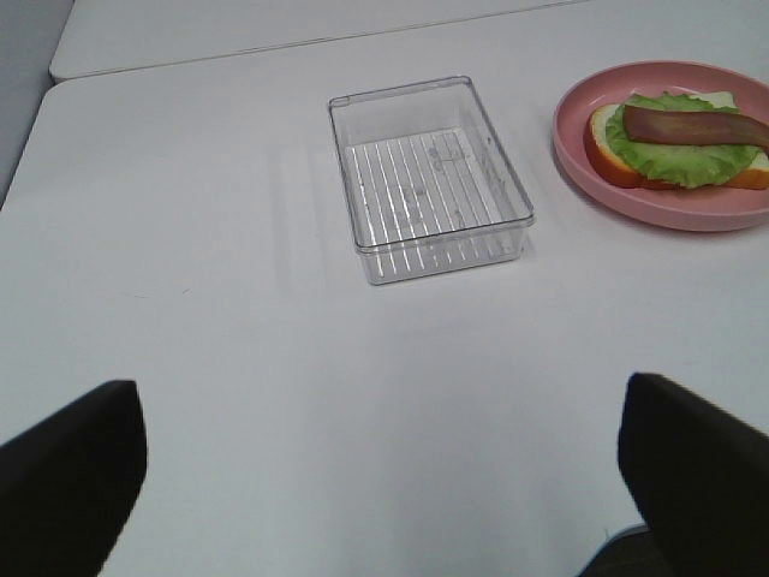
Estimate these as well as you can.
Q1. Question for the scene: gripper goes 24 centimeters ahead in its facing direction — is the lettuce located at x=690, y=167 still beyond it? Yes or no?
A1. Yes

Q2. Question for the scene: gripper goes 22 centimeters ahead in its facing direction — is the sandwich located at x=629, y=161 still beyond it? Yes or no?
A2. Yes

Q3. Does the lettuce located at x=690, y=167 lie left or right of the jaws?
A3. Right

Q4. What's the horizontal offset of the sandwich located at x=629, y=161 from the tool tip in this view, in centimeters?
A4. 20.7 centimeters to the right

